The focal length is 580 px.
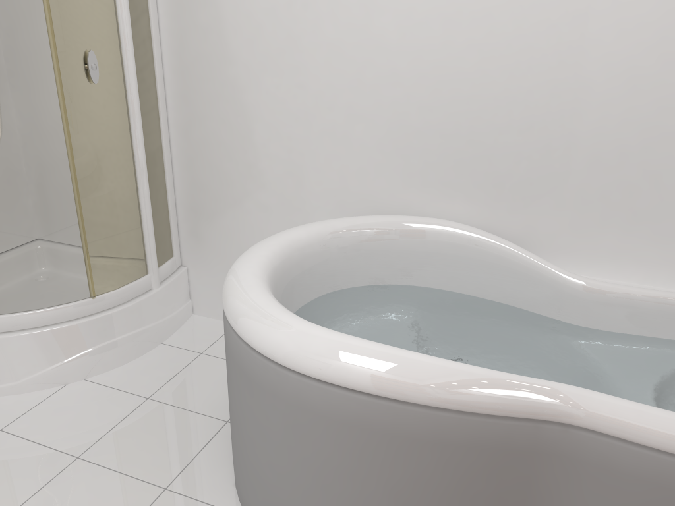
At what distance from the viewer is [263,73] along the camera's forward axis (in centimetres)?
216

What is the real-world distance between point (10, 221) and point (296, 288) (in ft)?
5.66

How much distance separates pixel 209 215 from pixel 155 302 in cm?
42

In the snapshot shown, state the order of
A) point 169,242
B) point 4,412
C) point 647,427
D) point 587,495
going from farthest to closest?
point 169,242 → point 4,412 → point 587,495 → point 647,427

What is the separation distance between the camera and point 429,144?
6.61ft

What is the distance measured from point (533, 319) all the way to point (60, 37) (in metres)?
1.73

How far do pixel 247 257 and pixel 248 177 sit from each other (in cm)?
77

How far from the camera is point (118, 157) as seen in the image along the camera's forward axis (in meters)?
2.13

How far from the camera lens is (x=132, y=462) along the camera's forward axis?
1.81 metres

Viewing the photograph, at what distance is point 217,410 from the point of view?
2.05 m

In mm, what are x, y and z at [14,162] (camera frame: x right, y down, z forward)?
(-1506, -423, 2729)

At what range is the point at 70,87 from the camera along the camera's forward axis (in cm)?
192

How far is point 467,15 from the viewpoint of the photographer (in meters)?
1.83

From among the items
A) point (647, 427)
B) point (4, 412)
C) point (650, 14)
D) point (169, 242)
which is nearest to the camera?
point (647, 427)

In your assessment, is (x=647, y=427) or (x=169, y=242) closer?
(x=647, y=427)

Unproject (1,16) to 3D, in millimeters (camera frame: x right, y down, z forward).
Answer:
(-1450, -1020, 2524)

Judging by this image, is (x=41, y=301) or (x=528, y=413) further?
(x=41, y=301)

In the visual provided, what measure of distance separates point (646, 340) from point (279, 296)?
1.06m

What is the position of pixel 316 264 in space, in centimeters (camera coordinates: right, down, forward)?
(-7, 4, 188)

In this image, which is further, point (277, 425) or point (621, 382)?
point (621, 382)

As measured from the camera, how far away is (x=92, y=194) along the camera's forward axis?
2068 millimetres

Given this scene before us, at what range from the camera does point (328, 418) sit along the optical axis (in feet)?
4.07

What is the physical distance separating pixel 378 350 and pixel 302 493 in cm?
42
